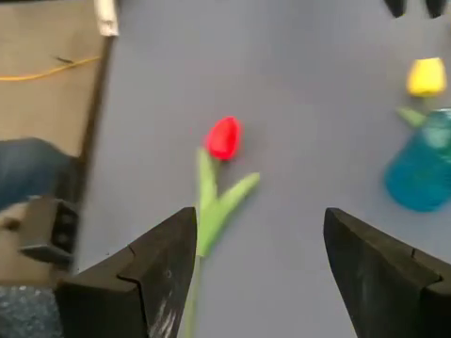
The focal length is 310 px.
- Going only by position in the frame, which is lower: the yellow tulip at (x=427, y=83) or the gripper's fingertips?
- The gripper's fingertips are lower in the frame.
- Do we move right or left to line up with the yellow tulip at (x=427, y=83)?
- The yellow tulip at (x=427, y=83) lies to the gripper's right.
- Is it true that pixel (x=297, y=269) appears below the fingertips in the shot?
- Yes.
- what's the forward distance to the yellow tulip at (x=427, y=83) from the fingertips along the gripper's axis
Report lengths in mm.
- The fingertips would come level with the yellow tulip at (x=427, y=83) after a forward move of 269mm.
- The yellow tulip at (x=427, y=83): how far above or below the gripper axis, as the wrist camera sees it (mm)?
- To line the gripper up with the yellow tulip at (x=427, y=83) in its own frame, it must move 26mm up.
